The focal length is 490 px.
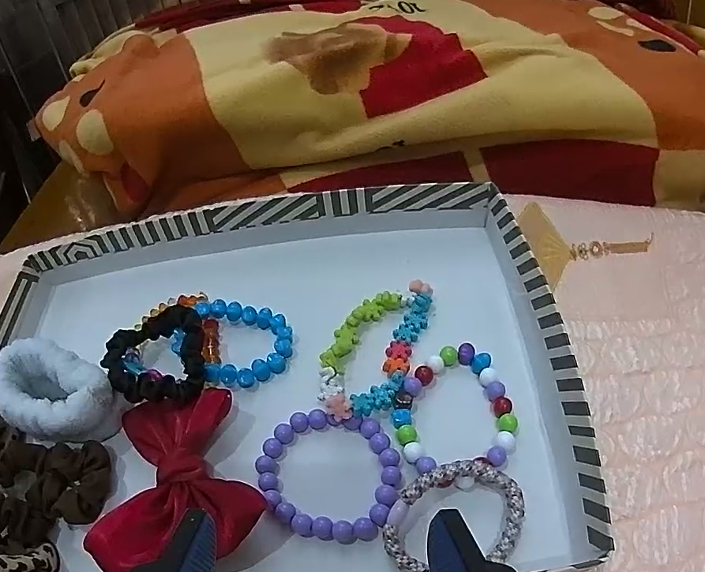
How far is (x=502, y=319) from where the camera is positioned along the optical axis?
0.866ft

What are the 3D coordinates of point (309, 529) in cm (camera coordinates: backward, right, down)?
(-18.8, -1.8, 10.3)

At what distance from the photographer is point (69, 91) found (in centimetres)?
34.0

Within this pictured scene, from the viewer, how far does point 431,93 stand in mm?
311

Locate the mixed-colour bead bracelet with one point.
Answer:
[467, 406]

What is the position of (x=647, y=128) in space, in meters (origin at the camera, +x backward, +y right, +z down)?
(-0.271, 0.194, -0.115)

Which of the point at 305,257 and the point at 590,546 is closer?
the point at 590,546

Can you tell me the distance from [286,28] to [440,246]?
0.779 ft

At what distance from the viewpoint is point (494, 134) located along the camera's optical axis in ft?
1.021

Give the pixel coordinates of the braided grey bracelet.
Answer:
(514,507)

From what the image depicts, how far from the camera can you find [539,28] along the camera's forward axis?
336 millimetres

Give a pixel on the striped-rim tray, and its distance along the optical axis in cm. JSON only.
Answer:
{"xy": [565, 342], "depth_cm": 21.1}

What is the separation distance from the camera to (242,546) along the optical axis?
0.616ft

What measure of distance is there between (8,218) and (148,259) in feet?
1.392

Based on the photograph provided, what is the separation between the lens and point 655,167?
0.299 metres

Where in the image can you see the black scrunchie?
[151,357]

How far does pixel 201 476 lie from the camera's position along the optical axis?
19.6cm

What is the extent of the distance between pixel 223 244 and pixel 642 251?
0.284 metres

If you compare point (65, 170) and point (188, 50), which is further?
point (65, 170)

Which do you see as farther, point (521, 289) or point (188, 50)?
point (188, 50)

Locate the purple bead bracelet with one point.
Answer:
[322,469]

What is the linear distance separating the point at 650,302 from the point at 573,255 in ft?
0.198

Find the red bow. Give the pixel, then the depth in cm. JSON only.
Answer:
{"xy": [178, 477], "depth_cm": 19.3}
